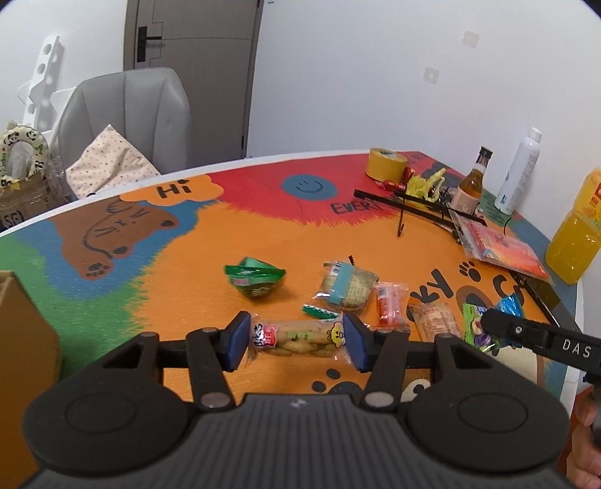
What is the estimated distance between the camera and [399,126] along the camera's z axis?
0.89m

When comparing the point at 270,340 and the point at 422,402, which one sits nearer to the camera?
the point at 422,402

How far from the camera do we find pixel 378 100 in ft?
3.04

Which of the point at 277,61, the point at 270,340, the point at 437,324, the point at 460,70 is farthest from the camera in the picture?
the point at 277,61

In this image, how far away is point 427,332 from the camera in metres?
0.24

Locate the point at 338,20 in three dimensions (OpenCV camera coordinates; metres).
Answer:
(0.180, -1.023, 0.916)

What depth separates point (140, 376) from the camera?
0.06m

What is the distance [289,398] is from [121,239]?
1.075ft

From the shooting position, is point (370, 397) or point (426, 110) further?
point (426, 110)

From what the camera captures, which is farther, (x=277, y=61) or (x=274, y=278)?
(x=277, y=61)

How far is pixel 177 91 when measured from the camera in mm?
745

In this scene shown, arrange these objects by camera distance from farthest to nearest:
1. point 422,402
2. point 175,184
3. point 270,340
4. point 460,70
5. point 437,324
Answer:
point 460,70 → point 175,184 → point 437,324 → point 270,340 → point 422,402

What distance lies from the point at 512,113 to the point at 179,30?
174.1cm

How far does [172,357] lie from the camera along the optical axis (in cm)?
9.4

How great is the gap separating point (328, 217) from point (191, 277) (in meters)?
0.21

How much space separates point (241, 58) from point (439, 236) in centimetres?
179.6

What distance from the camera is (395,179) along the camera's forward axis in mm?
517

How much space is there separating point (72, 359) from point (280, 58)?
1692 millimetres

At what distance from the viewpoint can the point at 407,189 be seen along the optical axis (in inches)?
18.97

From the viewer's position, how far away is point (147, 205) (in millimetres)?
361

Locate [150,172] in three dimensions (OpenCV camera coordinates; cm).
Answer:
(-48.0, -25.9, 80.3)

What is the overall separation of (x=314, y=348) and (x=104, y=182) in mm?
879

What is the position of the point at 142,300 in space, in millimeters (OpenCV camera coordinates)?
(-152, 47, 243)
